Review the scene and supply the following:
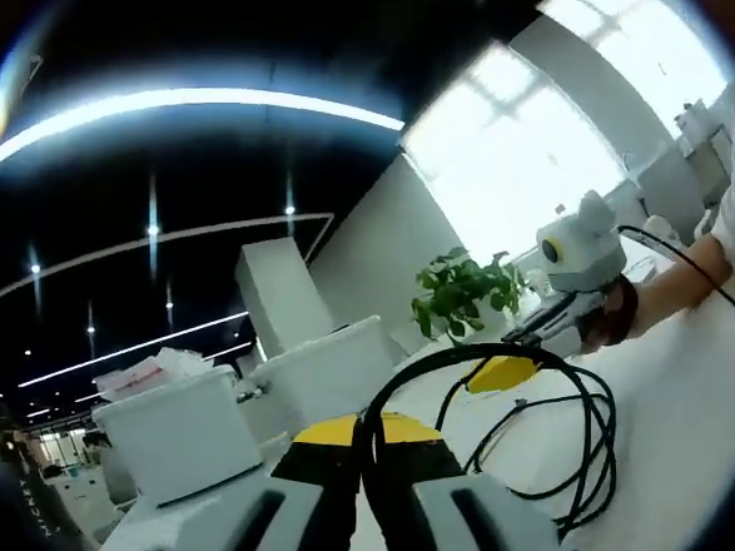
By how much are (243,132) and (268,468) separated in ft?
8.05

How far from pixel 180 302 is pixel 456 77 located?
4968 millimetres

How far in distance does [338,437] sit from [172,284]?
4.22 meters

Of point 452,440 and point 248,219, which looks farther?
point 248,219

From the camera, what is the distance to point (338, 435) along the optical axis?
8.8 cm

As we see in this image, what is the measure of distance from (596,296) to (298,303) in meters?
3.08

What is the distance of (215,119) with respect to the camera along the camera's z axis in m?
1.67

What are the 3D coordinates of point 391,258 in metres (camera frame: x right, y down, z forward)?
(0.300, -0.214, 3.330)

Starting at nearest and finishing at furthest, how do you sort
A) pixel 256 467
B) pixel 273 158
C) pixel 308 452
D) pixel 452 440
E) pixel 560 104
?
pixel 308 452
pixel 452 440
pixel 256 467
pixel 560 104
pixel 273 158

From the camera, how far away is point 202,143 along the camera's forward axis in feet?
5.87

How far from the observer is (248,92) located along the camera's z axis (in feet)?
4.20

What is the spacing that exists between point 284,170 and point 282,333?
1.78 m

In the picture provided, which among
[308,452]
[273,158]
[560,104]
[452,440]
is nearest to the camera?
[308,452]

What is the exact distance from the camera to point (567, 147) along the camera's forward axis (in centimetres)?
159.2

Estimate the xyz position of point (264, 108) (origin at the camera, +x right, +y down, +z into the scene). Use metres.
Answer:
(-0.886, -1.455, 1.827)

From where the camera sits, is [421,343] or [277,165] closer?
[421,343]

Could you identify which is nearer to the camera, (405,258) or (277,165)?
(277,165)

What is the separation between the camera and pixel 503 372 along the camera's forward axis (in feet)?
0.55

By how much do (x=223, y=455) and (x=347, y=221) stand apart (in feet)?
11.81

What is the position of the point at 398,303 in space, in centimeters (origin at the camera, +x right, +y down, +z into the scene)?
(40.3, 36.1, 337.3)

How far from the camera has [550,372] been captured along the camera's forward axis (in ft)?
0.99

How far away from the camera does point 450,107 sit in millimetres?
2290

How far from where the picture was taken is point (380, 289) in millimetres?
3569
